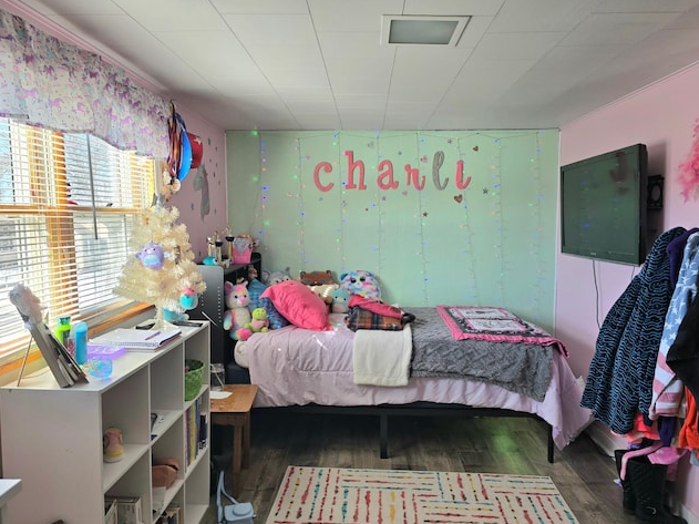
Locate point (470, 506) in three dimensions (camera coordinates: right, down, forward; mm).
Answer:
(632, 1280, 2522)

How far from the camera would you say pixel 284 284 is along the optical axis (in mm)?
3442

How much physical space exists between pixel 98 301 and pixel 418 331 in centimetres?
191

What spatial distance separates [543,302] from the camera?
4.28 metres

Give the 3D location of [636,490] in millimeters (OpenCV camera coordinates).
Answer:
(1440, 1145, 2419)

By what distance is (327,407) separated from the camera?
3060 mm

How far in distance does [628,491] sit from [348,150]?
10.3ft

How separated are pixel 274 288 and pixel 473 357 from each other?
55.1 inches

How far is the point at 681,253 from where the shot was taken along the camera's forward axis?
204 cm

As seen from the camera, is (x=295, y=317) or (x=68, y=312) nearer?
(x=68, y=312)

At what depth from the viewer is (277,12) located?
1.80 m

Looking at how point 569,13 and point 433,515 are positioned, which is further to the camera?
point 433,515

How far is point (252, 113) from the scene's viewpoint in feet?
11.6

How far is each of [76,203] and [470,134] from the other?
3158 millimetres

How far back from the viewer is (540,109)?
3.39 metres

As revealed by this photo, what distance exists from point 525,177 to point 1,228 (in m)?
3.78

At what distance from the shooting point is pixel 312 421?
3.52 m

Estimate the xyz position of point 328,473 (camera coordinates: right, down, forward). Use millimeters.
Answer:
(-123, 1243, 2834)

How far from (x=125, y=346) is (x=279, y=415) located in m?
1.87

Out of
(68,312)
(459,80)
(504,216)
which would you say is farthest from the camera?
(504,216)

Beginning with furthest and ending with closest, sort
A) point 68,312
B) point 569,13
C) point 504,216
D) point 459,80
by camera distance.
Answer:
1. point 504,216
2. point 459,80
3. point 68,312
4. point 569,13

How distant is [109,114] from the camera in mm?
2161
